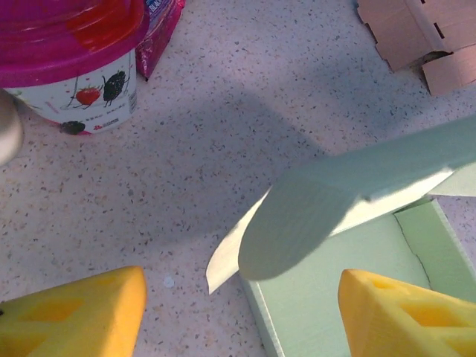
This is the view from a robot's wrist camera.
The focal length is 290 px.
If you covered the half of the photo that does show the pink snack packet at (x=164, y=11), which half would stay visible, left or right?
Right.

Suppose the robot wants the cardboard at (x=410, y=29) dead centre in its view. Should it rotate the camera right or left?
Right.

